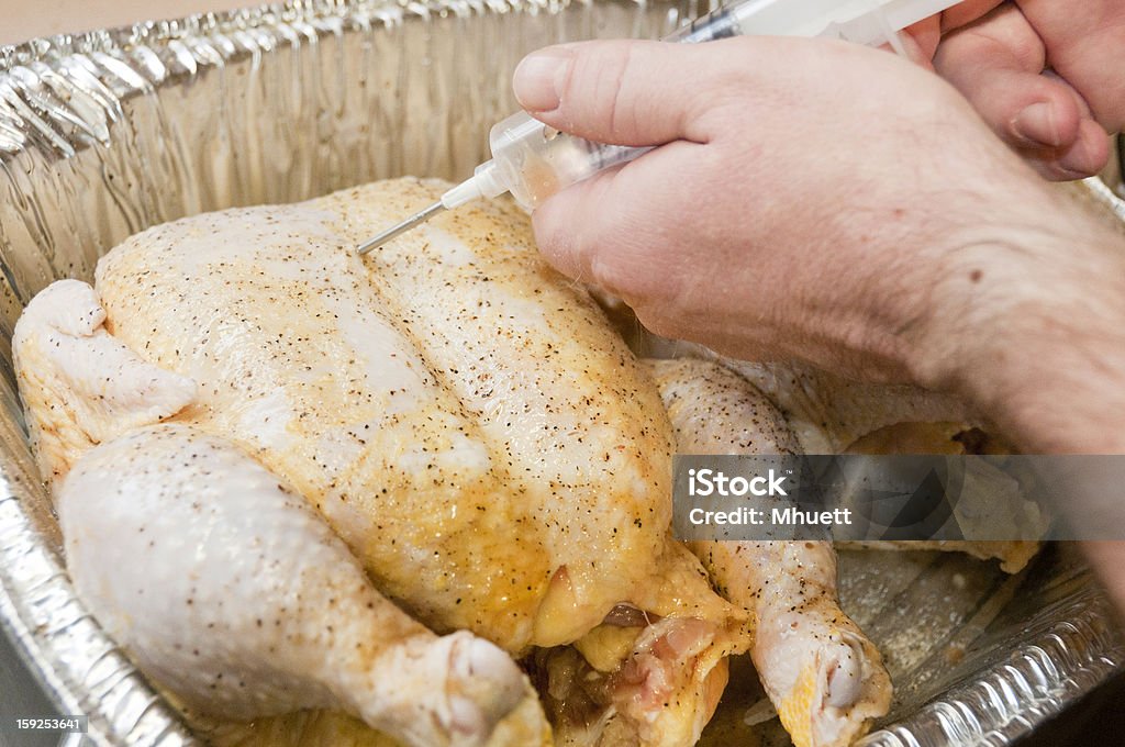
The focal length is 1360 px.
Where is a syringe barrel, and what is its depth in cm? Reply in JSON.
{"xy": [547, 157], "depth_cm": 41.3}
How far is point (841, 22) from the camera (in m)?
0.40
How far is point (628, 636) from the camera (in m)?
0.43
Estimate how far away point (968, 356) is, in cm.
35.1
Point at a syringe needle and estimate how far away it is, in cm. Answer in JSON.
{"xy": [401, 227], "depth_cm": 45.5}
